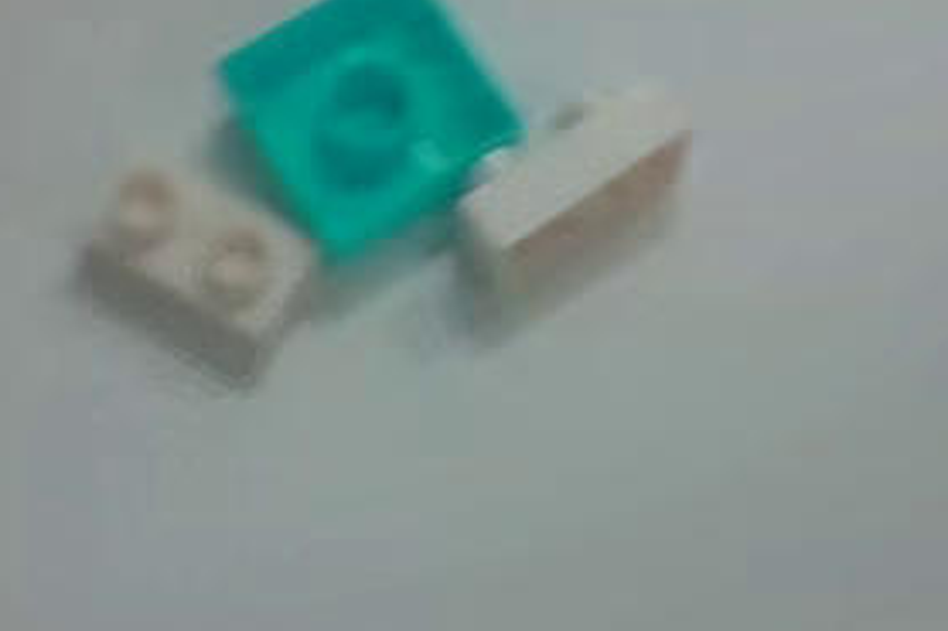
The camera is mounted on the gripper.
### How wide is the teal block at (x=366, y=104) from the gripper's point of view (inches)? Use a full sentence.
The teal block at (x=366, y=104) is roughly 1.3 inches across.

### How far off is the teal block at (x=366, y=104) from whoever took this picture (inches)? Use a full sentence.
From the viewpoint of this photo, the teal block at (x=366, y=104) is 11.4 inches away.

